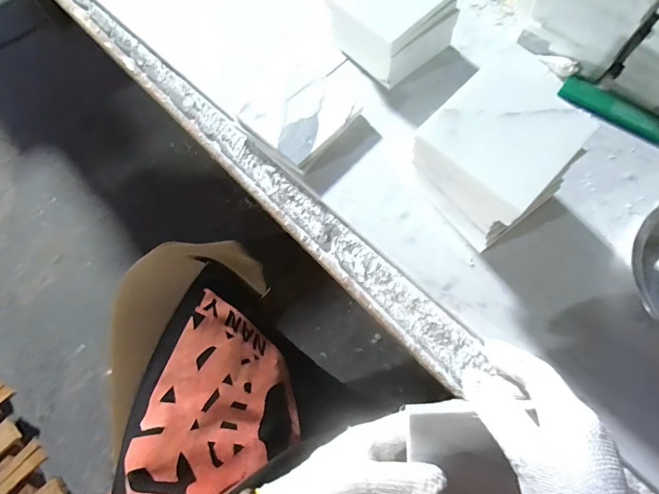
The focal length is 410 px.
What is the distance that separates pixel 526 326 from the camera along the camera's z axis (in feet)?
1.221

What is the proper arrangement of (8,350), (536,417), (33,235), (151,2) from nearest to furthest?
(536,417) < (151,2) < (8,350) < (33,235)

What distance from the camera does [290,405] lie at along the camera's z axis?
1.620 ft

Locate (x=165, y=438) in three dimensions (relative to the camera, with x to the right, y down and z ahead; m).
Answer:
(-0.154, 0.179, 0.383)

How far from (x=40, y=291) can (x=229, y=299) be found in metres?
1.102

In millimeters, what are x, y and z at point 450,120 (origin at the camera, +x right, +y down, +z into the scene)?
(95, -100, 324)

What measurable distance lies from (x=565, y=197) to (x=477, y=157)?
16.0cm

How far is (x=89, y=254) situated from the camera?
1.309 m

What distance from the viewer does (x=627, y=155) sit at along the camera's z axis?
1.393ft

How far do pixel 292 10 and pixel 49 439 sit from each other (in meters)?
1.248

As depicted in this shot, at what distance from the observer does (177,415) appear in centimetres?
39.4

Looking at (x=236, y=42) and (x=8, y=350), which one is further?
(x=8, y=350)

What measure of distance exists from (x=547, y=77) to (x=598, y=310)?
260 millimetres

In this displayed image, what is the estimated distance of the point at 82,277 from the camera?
128.5cm

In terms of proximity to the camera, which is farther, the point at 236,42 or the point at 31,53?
the point at 31,53

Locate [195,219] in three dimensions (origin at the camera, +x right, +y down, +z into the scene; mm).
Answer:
(-429, -89, 1319)

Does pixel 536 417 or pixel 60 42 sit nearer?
pixel 536 417

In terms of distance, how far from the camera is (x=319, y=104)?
0.441m

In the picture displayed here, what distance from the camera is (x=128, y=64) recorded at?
52.1 centimetres

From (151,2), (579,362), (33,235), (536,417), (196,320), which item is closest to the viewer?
(536,417)

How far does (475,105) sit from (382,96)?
158mm

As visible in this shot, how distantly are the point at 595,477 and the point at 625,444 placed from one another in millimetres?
140

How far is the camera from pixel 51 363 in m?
1.196
